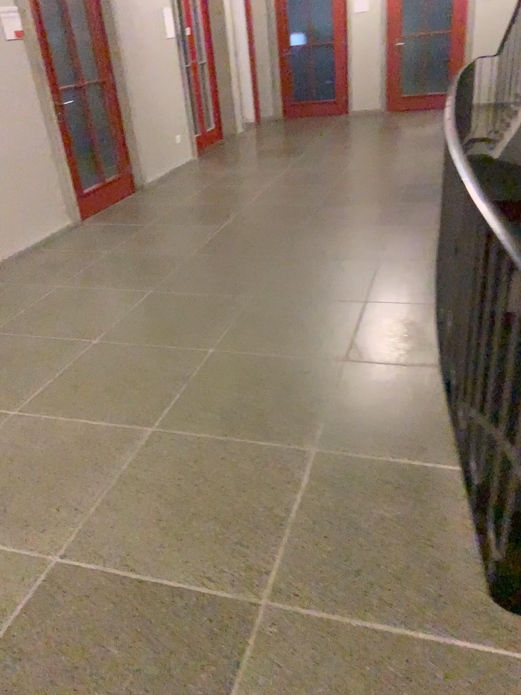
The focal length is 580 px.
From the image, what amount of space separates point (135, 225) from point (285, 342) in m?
2.56

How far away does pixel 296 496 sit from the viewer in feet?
6.47

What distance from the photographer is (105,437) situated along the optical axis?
7.80ft

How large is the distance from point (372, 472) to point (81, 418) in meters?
1.27

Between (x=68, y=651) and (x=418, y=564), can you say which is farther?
(x=418, y=564)

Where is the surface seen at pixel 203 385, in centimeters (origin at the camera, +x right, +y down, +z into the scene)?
(-26, 21, 266)

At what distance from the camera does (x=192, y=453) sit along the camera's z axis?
2.23 meters

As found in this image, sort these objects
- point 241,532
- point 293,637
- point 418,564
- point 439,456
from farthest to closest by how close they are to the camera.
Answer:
point 439,456 > point 241,532 > point 418,564 > point 293,637

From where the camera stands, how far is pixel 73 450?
232 centimetres

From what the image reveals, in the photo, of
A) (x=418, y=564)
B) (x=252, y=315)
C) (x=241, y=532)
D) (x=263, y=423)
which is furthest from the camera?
(x=252, y=315)

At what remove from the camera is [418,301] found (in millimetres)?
3215

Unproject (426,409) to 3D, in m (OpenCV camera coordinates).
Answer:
(0.67, 0.28, 2.34)

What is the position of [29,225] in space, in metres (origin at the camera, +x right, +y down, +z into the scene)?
(-1.81, -0.90, 4.54)

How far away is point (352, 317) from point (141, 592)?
73.7 inches

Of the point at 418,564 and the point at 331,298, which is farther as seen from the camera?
the point at 331,298

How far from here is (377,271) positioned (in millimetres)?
3643

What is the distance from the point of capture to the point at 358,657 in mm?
1456

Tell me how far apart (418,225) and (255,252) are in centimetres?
129

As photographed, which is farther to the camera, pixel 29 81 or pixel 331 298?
pixel 29 81

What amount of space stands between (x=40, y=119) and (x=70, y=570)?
3.84 meters

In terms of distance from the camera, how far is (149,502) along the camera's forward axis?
2010 mm

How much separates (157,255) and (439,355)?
238 cm

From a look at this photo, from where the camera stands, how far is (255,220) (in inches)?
189
